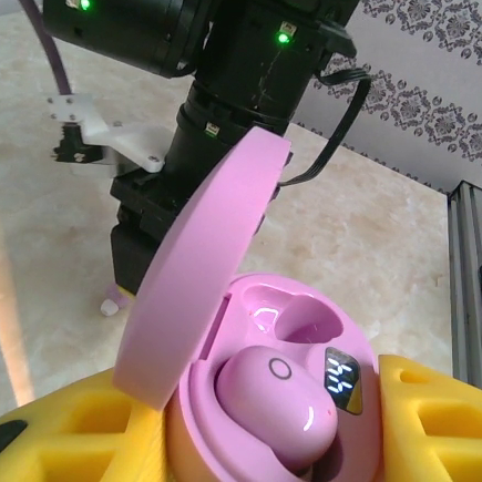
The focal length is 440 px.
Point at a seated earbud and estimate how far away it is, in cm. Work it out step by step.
Location: (268, 393)
Edges: (231, 358), (330, 446)
Span in the image = sqrt((330 - 231)^2 + (446 - 358)^2) = 132 px
Actual span: about 2.2 cm
Distance = focal length * actual span / span in the image = 440 * 2.2 / 132 = 7.3 cm
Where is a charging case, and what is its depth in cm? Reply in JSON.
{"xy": [195, 315], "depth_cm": 6.7}
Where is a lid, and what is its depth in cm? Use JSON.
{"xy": [197, 259], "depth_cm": 6.7}
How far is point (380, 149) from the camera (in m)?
0.730
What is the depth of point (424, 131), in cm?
69.4
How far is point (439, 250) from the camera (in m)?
0.539
